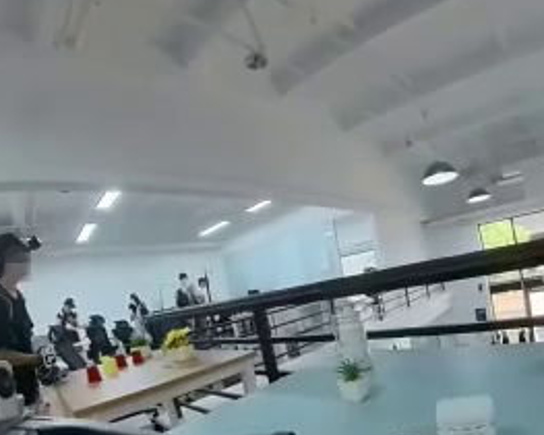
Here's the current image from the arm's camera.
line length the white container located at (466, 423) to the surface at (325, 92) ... 4.9 m
